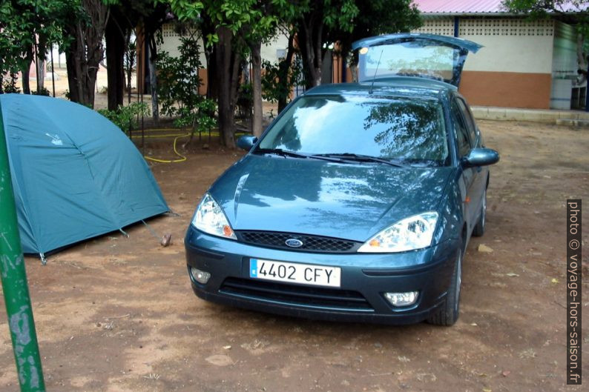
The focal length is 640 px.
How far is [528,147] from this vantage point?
41.7ft

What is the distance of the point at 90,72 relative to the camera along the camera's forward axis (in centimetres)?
930

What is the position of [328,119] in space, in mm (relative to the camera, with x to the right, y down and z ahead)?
(265, -600, 5016)

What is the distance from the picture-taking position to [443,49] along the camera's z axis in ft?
31.2

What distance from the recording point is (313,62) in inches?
476

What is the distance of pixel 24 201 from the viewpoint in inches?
213

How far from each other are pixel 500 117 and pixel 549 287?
1318 cm

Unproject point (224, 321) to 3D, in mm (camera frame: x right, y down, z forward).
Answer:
(-464, 829, 4223)

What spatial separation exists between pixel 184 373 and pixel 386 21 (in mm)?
10050

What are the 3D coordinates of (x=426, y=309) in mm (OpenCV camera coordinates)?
(770, 660, 3713)

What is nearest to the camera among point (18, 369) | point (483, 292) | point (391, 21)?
point (18, 369)

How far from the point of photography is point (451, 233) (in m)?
3.87

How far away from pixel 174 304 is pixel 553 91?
15.8 metres

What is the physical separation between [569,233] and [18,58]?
686cm

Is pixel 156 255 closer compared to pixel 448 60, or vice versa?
pixel 156 255

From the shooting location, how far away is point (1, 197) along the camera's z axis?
7.39 feet

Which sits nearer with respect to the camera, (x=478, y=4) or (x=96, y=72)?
(x=96, y=72)

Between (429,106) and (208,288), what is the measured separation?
232cm

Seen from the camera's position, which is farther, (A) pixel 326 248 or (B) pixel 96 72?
(B) pixel 96 72

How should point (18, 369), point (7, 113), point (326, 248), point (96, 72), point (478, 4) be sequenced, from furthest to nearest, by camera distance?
point (478, 4), point (96, 72), point (7, 113), point (326, 248), point (18, 369)

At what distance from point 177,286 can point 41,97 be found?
2503 millimetres

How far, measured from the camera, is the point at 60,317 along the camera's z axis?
4.30 m

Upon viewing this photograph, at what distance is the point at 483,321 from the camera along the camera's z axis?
4270mm
